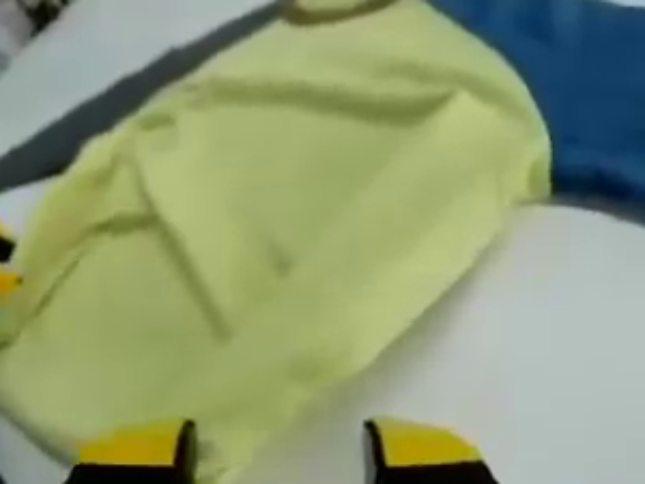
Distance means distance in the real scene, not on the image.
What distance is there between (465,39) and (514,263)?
137 millimetres

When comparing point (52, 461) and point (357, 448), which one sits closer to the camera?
point (357, 448)

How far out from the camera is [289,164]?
0.721 feet

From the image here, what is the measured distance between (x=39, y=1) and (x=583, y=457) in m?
6.623

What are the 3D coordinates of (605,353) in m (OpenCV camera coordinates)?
(0.085, 0.034, 0.115)

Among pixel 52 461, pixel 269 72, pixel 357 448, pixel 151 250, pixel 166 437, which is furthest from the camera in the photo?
pixel 269 72

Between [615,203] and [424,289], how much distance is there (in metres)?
0.078

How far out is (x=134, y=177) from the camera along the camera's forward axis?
277 mm

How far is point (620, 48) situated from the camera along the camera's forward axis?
0.170 m

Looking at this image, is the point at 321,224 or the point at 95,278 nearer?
the point at 321,224

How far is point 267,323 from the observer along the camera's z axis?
15.0cm

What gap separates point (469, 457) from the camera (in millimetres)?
87

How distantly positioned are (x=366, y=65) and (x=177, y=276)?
5.94 inches

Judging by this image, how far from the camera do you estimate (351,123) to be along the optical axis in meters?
0.218

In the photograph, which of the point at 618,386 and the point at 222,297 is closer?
the point at 618,386

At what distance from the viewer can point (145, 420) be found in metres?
0.157

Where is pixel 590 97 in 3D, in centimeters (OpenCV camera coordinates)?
(11.5, -5.9, 16.3)

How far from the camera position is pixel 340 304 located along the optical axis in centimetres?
13.9

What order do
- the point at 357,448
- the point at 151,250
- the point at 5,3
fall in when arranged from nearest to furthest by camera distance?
the point at 357,448, the point at 151,250, the point at 5,3

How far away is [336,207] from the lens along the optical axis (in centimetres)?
18.9

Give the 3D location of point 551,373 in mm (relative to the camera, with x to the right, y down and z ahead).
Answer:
(69, 39, 120)

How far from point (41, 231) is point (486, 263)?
0.266 metres

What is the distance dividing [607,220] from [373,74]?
0.144m
